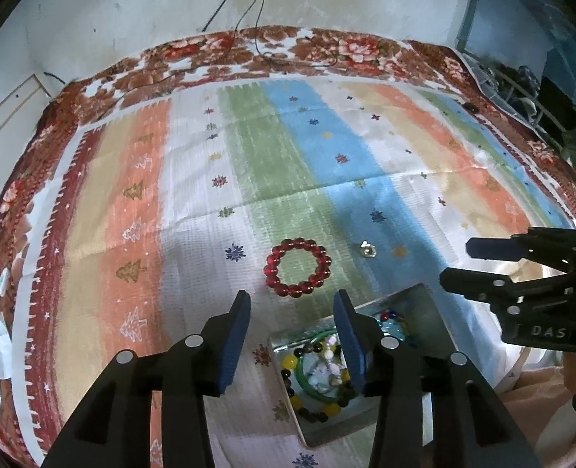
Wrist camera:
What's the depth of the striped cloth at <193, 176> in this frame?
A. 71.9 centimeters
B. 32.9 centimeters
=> B. 32.9 centimeters
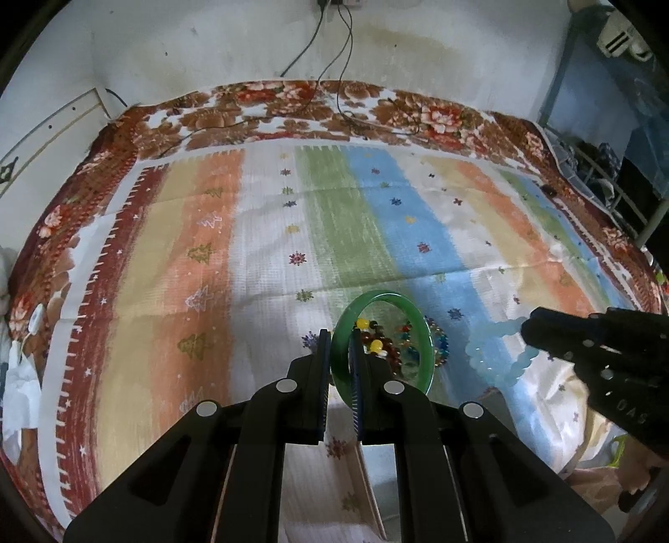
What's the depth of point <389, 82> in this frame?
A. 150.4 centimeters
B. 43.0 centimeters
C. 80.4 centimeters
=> C. 80.4 centimeters
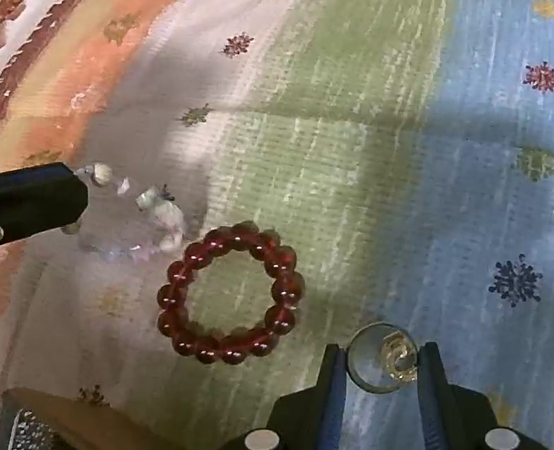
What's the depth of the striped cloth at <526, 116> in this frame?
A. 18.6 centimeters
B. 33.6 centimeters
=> A. 18.6 centimeters
